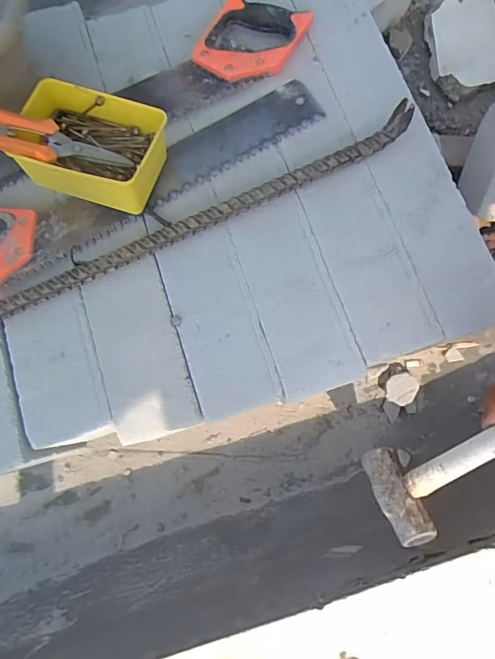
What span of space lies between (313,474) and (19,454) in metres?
0.407

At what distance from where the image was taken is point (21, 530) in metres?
0.673

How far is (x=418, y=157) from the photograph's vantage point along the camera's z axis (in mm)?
556

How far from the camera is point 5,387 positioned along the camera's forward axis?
0.520 meters

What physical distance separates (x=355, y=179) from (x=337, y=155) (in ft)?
0.132

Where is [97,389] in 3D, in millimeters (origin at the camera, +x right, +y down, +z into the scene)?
(-175, 69, 519)

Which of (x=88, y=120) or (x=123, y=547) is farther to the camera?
(x=123, y=547)

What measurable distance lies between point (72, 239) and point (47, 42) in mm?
294

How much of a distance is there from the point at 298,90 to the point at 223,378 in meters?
0.399

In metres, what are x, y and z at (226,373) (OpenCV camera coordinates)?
(-0.024, 0.051, 0.525)

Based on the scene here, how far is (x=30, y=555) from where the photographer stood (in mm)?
664

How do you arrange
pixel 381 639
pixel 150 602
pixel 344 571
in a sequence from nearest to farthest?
pixel 381 639 → pixel 344 571 → pixel 150 602

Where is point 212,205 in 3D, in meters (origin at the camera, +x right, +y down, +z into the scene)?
(-0.045, -0.162, 0.565)

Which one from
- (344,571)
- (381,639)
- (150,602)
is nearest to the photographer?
(381,639)

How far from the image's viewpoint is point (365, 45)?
0.591 meters

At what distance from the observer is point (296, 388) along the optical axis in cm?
52.1

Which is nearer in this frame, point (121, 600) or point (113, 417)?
point (113, 417)

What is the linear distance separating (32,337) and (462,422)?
626mm

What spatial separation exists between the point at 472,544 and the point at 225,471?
33.6cm

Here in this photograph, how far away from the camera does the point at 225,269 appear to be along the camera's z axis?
0.548 metres

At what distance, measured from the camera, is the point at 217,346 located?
0.530 metres

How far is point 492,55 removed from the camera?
0.769m

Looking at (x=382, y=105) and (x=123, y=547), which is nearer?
(x=382, y=105)
